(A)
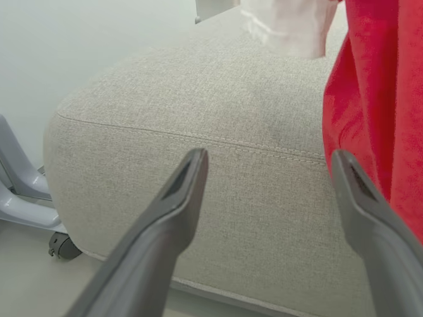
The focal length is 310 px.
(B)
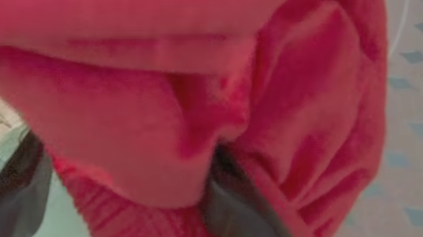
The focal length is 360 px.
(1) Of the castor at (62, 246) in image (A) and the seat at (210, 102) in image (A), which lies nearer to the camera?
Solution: seat
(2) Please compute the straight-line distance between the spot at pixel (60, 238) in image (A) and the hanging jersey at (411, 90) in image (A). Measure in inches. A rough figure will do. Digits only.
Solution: 25
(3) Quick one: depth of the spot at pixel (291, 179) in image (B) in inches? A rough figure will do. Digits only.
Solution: 4
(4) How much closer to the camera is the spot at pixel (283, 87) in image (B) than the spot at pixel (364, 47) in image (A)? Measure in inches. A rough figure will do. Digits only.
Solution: 2
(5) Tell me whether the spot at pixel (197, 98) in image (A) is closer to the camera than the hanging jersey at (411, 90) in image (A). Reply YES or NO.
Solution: NO
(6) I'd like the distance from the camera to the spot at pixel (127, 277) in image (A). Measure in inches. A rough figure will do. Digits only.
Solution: 3
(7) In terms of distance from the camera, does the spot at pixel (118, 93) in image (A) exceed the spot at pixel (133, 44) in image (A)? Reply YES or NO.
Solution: NO
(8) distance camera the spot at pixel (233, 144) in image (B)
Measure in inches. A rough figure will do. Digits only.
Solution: 4
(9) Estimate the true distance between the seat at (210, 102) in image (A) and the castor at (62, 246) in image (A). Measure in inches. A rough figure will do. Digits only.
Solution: 17
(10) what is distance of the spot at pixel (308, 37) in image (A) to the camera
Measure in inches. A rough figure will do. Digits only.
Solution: 9
